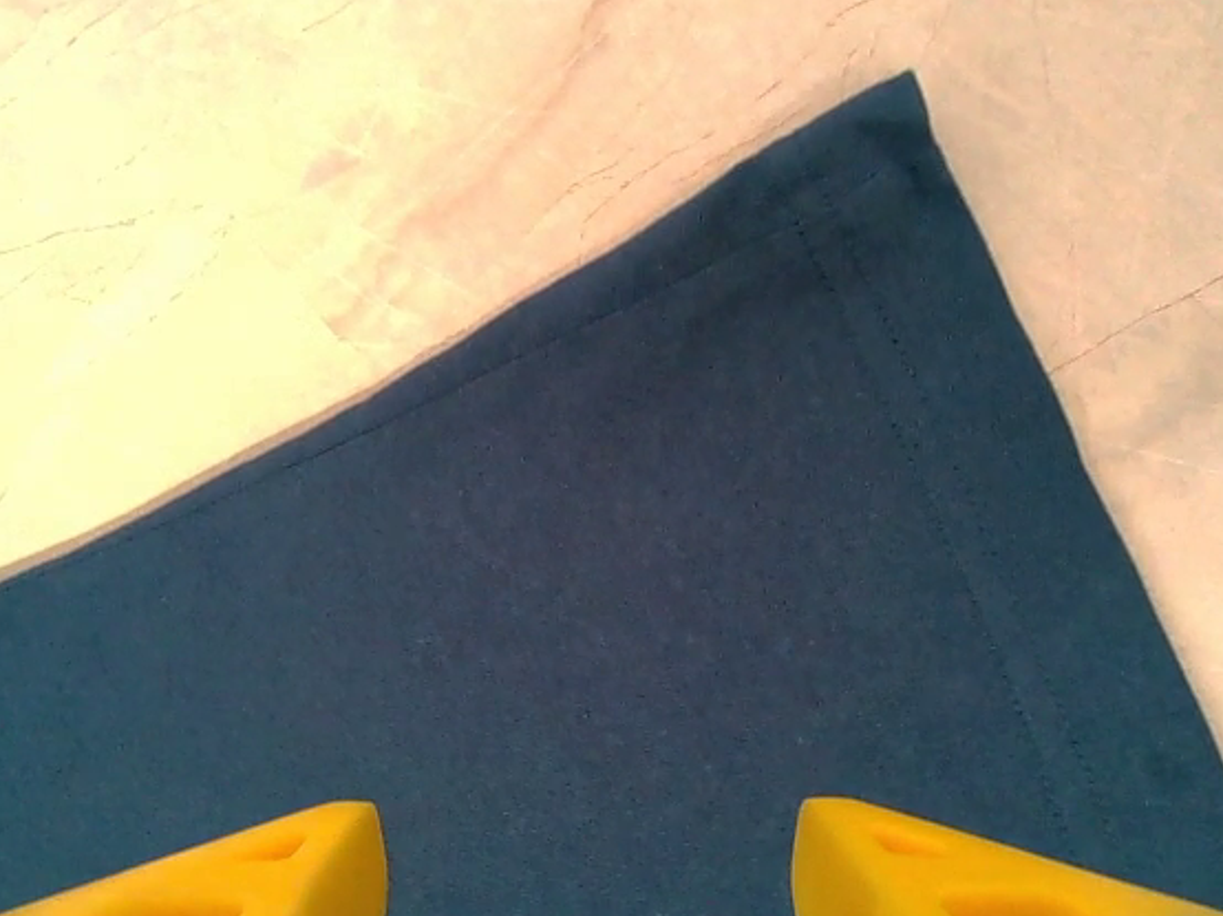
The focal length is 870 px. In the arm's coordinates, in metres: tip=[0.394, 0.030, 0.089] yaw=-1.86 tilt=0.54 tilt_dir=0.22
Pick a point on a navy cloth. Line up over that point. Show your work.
Navy cloth: pixel (731, 537)
Where the gripper would land: (698, 705)
Gap right in the picture: about 0.007 m
Gap up in the picture: about 0.032 m
Picture right, in the arm's axes = (cos(yaw), sin(yaw)) = (cos(-1.86), sin(-1.86)) = (-0.285, -0.958)
Picture up, in the arm's axes = (-sin(yaw), cos(yaw)) = (0.958, -0.285)
Move = gap right * picture right + gap up * picture up = 0.007 * (-0.285, -0.958) + 0.032 * (0.958, -0.285) = (0.029, -0.016) m
New position = tip + move = (0.394, 0.030) + (0.029, -0.016) = (0.423, 0.014) m
Length of the move = sqrt(0.029^2 + (-0.016)^2) = 0.033 m
Already lined up (within 0.02 m)? 0.033 >= 0.02, so no
